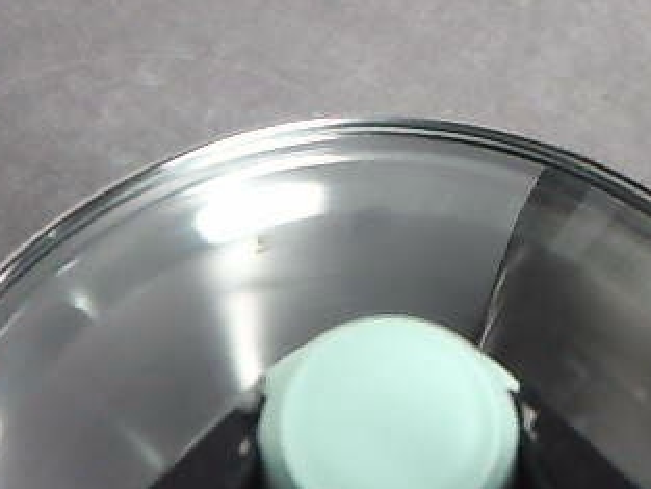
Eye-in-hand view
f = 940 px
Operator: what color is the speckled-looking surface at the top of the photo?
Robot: grey
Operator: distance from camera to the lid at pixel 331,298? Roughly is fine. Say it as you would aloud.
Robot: Eighteen centimetres
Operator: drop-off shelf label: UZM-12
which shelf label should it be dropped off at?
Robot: it should go to the shelf labeled UZM-12.
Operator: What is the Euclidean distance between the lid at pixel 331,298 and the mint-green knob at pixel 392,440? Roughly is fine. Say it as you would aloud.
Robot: Eight centimetres
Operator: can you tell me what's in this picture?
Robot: a shiny, see-through round lid with a mint-green knob in the middle, dark parts on either side of the knob, and a plain grey surface behind it.
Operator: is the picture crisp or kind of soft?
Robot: kind of soft and blurry
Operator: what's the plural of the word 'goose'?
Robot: the plural of goose is geese.
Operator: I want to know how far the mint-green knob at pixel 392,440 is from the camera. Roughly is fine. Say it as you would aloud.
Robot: Ten centimetres
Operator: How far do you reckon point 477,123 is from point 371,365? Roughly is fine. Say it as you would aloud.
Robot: Twenty-seven centimetres
